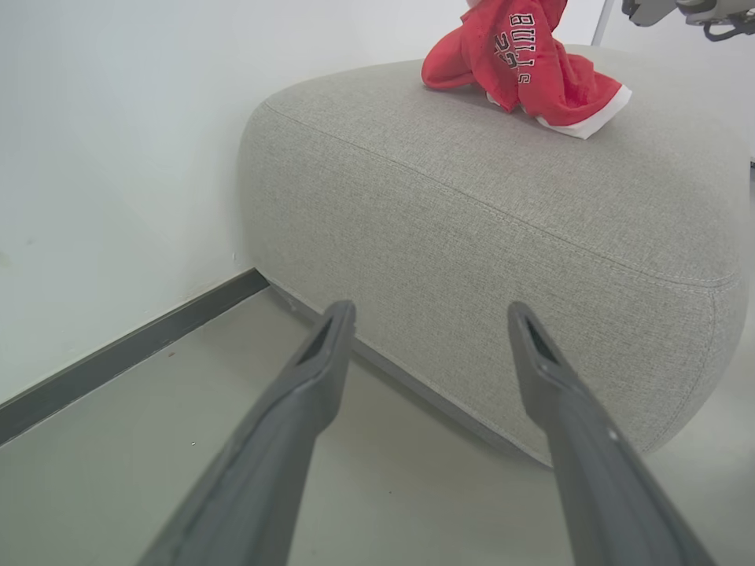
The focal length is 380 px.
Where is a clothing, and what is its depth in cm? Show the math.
Position in the image: (500, 53)
Opposite edges: (456, 29), (627, 88)
Apparent size = √((627 - 456)² + (88 - 29)²) = 181 px
Actual size ≈ 18.3 cm
Distance = focal length · actual size / apparent size = 380 · 18.3 / 181 = 38.4 cm
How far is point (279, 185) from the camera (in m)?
0.403
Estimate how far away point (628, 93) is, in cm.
38.5
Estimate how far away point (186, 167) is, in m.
0.447
